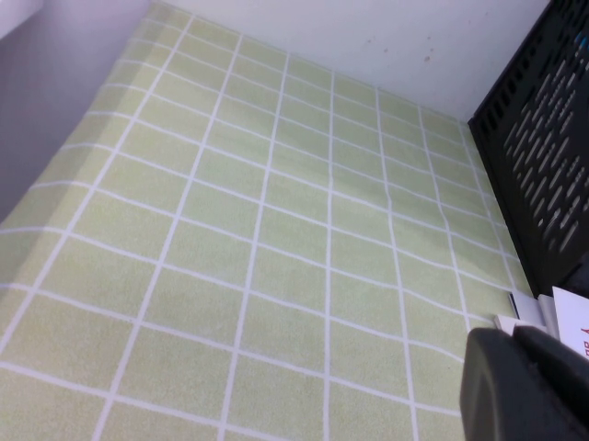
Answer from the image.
the surface at (x=193, y=377) distance to camera (centimetres) = 25.2
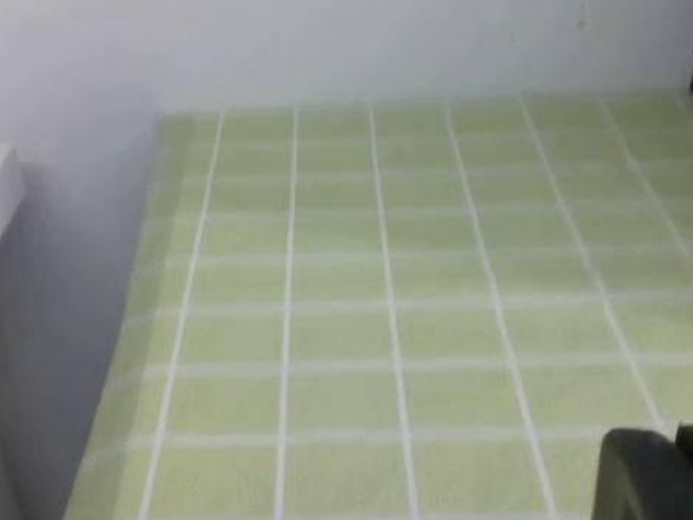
the surface at (x=83, y=62) distance to camera (centimetres) = 56.0
